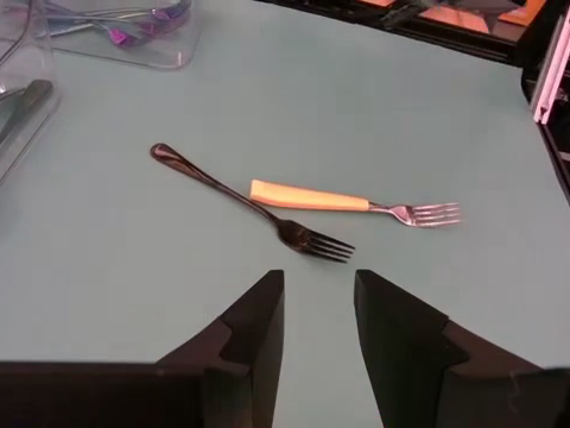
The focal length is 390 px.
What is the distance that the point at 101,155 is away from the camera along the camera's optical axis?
1.137 ft

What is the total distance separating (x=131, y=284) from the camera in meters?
0.28

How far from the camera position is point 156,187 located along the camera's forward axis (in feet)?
1.11

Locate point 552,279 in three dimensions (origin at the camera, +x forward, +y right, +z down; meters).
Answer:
(0.361, 0.253, 0.062)

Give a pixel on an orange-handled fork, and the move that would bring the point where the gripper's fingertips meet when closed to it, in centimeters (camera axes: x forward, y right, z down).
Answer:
(356, 205), offset (24.4, 5.6, -2.8)

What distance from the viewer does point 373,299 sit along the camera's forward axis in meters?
0.09

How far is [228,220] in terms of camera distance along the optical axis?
332mm

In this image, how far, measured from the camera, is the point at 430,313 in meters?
0.08

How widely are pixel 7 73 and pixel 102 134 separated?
0.13 metres

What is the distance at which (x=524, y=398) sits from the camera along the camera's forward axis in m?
0.04

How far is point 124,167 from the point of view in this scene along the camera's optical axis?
1.126 ft

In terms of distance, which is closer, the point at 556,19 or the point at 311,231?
the point at 311,231

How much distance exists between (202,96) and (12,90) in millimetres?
181

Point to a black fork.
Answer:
(254, 205)

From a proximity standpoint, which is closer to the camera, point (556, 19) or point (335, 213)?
point (335, 213)

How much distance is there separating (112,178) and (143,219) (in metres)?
0.05

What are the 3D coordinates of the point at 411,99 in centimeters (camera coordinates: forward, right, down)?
(48.6, 15.9, -14.5)

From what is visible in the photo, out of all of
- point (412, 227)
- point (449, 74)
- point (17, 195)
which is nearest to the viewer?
point (17, 195)

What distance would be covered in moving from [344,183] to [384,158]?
6.4 cm
